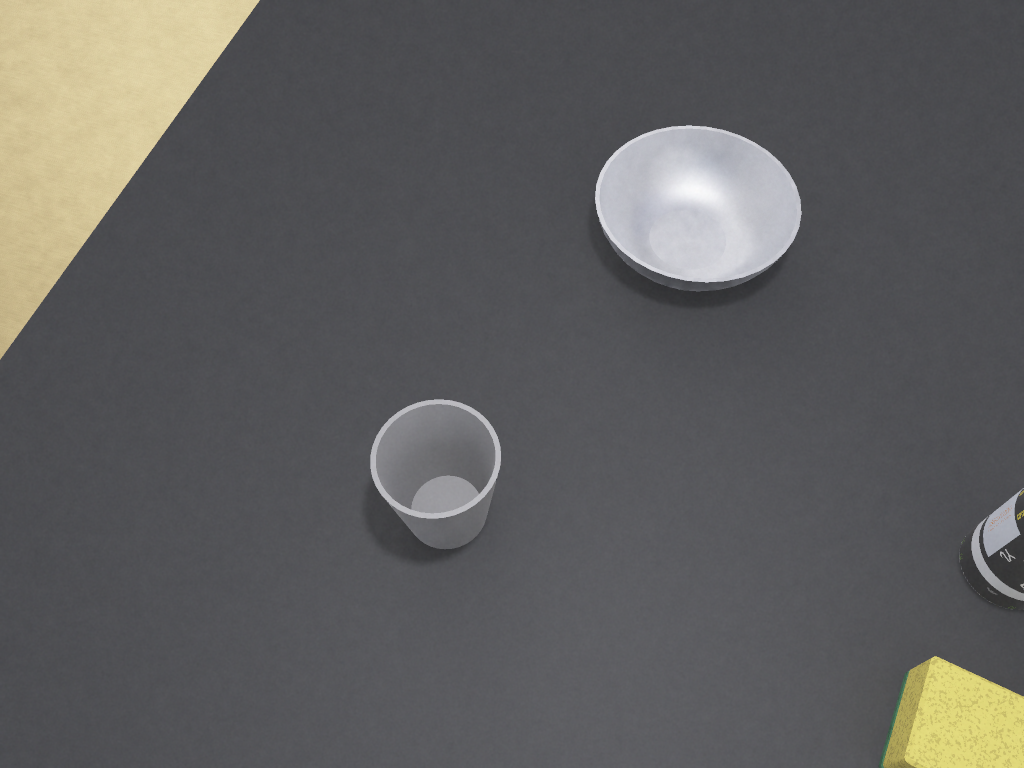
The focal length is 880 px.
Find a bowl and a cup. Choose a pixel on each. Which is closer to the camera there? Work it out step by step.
Bowl: pixel (697, 207), depth ~ 66.5 cm
Cup: pixel (438, 470), depth ~ 55.3 cm
Comparison: 55.3 < 66.5
Closer: cup
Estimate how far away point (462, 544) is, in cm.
53.7
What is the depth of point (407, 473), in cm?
53.3
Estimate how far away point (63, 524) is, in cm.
55.1
